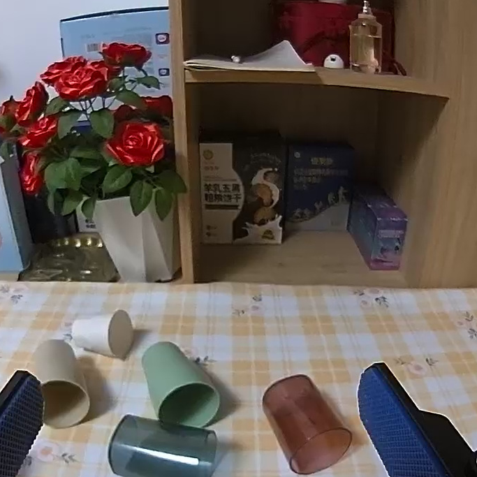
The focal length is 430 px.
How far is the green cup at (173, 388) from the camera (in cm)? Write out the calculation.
Physical size ≈ 6.6 cm
Edge pixels: (152, 402), (203, 370)
Size in the image = √((203 − 152)² + (402 − 370)²) = 60 px
Depth = focal length × physical size / size in the image = 430 × 6.6 / 60 = 47.3 cm
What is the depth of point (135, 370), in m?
0.56
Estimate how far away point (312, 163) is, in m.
0.90
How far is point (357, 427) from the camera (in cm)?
45.0
